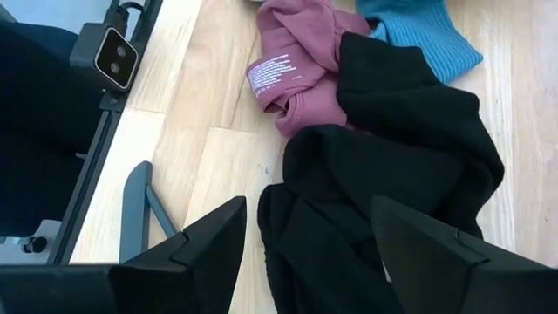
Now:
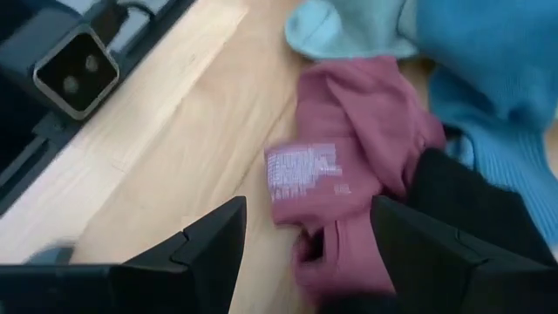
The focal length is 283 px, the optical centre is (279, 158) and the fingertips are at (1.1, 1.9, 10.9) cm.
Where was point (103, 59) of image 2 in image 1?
[127, 47]
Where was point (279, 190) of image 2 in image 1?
[259, 90]
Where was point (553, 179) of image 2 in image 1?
[453, 30]
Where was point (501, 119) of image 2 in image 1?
[404, 0]
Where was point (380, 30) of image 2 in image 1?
out of view
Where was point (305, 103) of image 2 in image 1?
[264, 33]
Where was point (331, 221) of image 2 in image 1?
[292, 95]
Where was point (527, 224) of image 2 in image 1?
[422, 65]
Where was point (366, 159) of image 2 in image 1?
[309, 54]
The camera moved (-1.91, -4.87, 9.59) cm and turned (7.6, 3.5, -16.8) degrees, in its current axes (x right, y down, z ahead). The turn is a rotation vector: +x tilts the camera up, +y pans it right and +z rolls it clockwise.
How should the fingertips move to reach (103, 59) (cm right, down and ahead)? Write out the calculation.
Match in image 1: (127, 47)
Lens distortion: small
Without the rotation = (127, 47) rotated by (-7.6, -3.5, 16.8) degrees = (146, 45)
Disparity in x = 146 - 103 = 43 px
Pixels from centre = 146 - 279 = -133 px
Depth = (focal length * move right - pixels from centre * move ahead) / disparity = (283 * (-1.91) - (-133) * 9.59) / 43 = (-540.53 - (-1275.47)) / 43 = 734.94 / 43 = 17.1 cm
Right of the camera ≈ -10.8 cm
Down from the camera ≈ -6.1 cm
Offset = (right, down, depth) - fingertips = (-10.8, -6.1, 17.1) - (1.1, 1.9, 10.9) = (-11.9, -8.0, 6.2) cm
Would closing now pinch that exact spot? no
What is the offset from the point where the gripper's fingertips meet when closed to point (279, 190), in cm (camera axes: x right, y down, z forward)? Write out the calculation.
Match in image 1: (259, 90)
Lens distortion: small
Without the rotation = (259, 90) rotated by (-7.6, -3.5, 16.8) degrees = (257, 123)
Disparity in y = 123 - 190 = -67 px
Pixels from centre = 123 - 158 = -35 px
Depth = (focal length * move down - pixels from centre * move ahead) / disparity = (283 * (-4.87) - (-35) * 9.59) / (-67) = (-1378.21 - (-335.65)) / (-67) = -1042.56 / (-67) = 15.6 cm
Right of the camera = (x - centre x) * depth / focal length = (279 - 279) * 15.6 / 283 = 0.0 cm
Down from the camera = (y - centre y) * depth / focal length = (190 - 158) * 15.6 / 283 = 1.8 cm
Offset = (right, down, depth) - fingertips = (0.0, 1.8, 15.6) - (1.1, 1.9, 10.9) = (-1.1, -0.1, 4.7) cm
Would closing now pinch that exact spot? no
